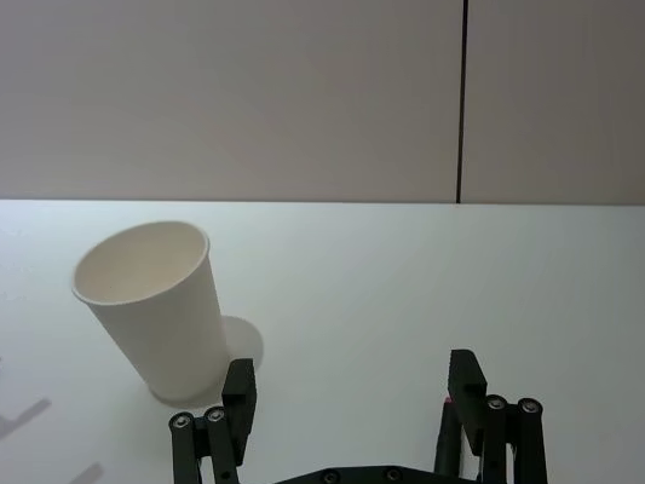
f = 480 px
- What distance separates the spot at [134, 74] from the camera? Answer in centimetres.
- 50.2 cm.
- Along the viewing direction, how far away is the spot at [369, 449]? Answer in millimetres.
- 313 mm.
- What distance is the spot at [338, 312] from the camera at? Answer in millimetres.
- 410 mm.
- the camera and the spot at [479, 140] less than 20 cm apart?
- Nope.
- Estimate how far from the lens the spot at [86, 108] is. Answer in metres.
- 0.541 m.
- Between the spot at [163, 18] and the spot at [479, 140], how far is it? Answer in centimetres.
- 33.2 cm.
